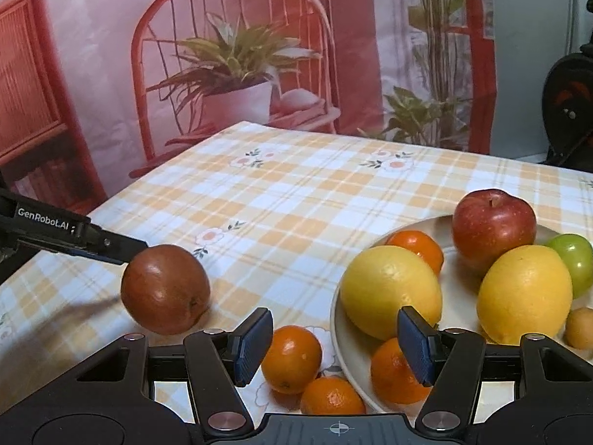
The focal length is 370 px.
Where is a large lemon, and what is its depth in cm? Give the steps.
Location: (388, 278)
Endpoints: (342, 304), (436, 276)
Apparent span = sqrt((436 - 342)^2 + (304 - 276)^2) = 98 px
Actual span ≈ 5.6 cm
Distance from the camera = focal length * actual span / apparent span = 370 * 5.6 / 98 = 21.1 cm
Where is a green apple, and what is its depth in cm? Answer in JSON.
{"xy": [575, 250], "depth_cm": 19.6}
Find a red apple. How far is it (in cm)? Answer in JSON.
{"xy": [491, 221], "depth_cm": 21.7}
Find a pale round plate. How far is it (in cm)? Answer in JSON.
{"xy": [355, 349], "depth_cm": 20.1}
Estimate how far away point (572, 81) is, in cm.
103.2
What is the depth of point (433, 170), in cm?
40.9
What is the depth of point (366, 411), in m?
0.163
